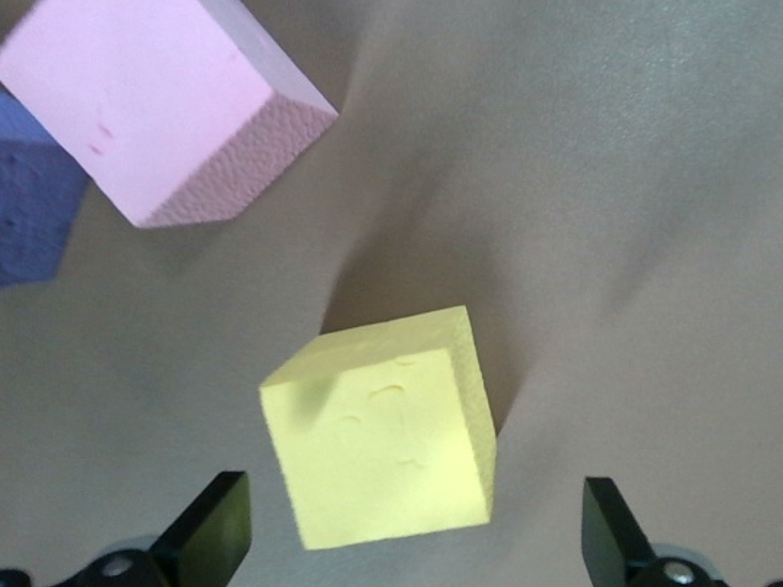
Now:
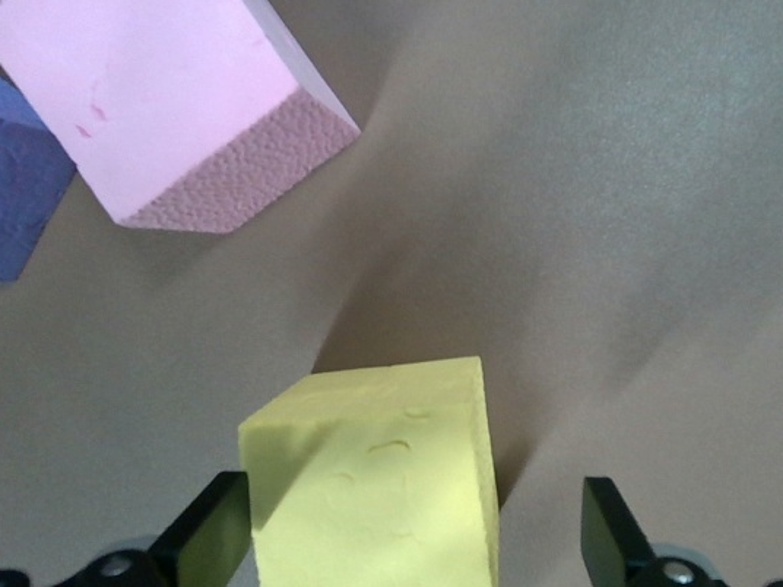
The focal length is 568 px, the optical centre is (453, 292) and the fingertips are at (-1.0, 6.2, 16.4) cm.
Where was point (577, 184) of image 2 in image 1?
[539, 143]
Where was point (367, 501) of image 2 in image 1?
[373, 437]
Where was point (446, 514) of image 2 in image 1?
[440, 442]
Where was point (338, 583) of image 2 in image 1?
[357, 504]
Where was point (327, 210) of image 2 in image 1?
[317, 189]
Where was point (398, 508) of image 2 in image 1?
[399, 441]
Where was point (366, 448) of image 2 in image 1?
[367, 394]
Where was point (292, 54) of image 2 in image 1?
[267, 55]
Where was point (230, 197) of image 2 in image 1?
[228, 190]
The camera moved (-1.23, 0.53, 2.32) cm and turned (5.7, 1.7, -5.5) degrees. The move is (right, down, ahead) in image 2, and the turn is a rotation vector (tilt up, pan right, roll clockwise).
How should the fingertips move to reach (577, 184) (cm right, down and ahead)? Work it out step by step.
Same point in image 1: (539, 143)
Lens distortion: small
Corrected for the turn = (539, 143) rotated by (-5.7, -1.7, 5.5) degrees = (531, 210)
Disparity in x = 531 − 577 = -46 px
Pixels from centre = 531 − 453 = 78 px
Depth = (focal length × move right − pixels from centre × move ahead) / disparity = (568 × (-1.23) − 78 × 2.32) / (-46) = (-698.64 − 180.96) / (-46) = -879.6 / (-46) = 19.1 cm
Right of the camera = (x − centre x) × depth / focal length = (577 − 453) × 19.1 / 568 = 4.2 cm
Down from the camera = (y − centre y) × depth / focal length = (184 − 292) × 19.1 / 568 = -3.6 cm
From the fingertips = (right, down, depth) − fingertips = (4.2, -3.6, 19.1) − (-1.0, 6.2, 16.4) = (5.2, -9.8, 2.7) cm
Between the fingers? no
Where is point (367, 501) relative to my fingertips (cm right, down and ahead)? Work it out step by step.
Same point in image 1: (373, 437)
Lens distortion: small
Corrected for the turn = (373, 437) rotated by (-5.7, -1.7, 5.5) degrees = (336, 490)
Disparity in x = 336 − 367 = -31 px
Pixels from centre = 336 − 453 = -117 px
Depth = (focal length × move right − pixels from centre × move ahead) / disparity = (568 × (-1.23) − (-117) × 2.32) / (-31) = (-698.64 − (-271.44)) / (-31) = -427.2 / (-31) = 13.8 cm
Right of the camera = (x − centre x) × depth / focal length = (367 − 453) × 13.8 / 568 = -2.1 cm
Down from the camera = (y − centre y) × depth / focal length = (501 − 292) × 13.8 / 568 = 5.1 cm
From the fingertips = (right, down, depth) − fingertips = (-2.1, 5.1, 13.8) − (-1.0, 6.2, 16.4) = (-1.1, -1.1, -2.6) cm
Between the fingers? maybe
